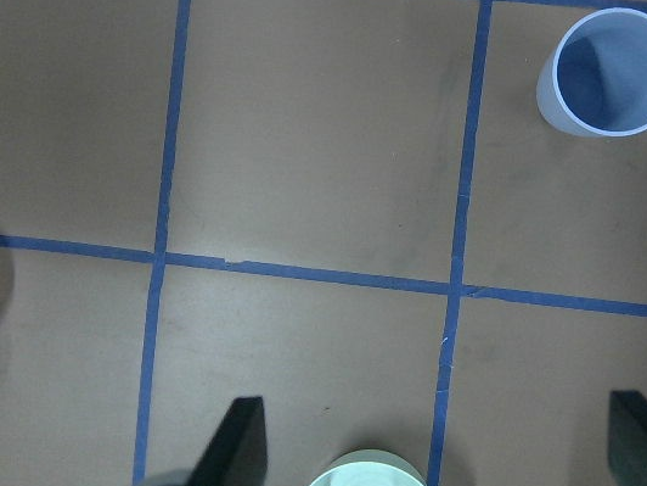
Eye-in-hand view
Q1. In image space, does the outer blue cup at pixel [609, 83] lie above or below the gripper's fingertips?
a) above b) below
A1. a)

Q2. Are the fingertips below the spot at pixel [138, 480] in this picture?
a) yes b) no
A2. b)

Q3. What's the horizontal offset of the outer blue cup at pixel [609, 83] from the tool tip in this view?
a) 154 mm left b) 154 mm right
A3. b)

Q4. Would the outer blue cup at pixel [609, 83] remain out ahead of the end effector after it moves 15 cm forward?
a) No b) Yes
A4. b)

